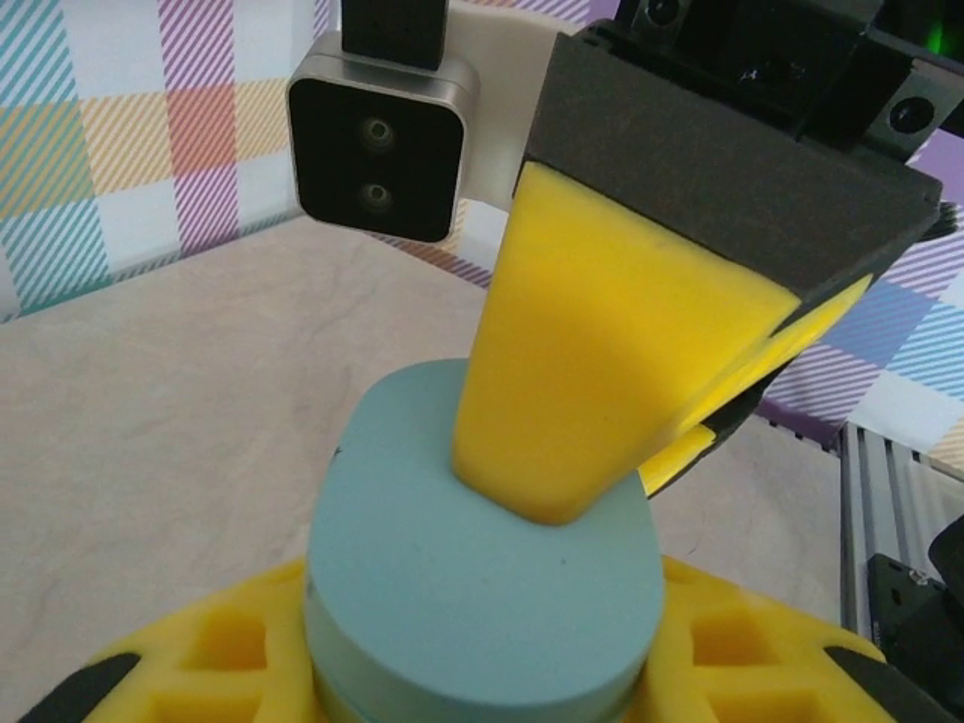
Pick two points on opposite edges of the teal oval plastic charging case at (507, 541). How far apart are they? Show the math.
Physical span ≈ 3.9 cm
Edges: (309, 541), (655, 541)
Apparent span = 655 - 309 = 346 px
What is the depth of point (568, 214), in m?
0.064
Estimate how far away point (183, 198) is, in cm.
64.7
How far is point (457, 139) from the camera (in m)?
0.135
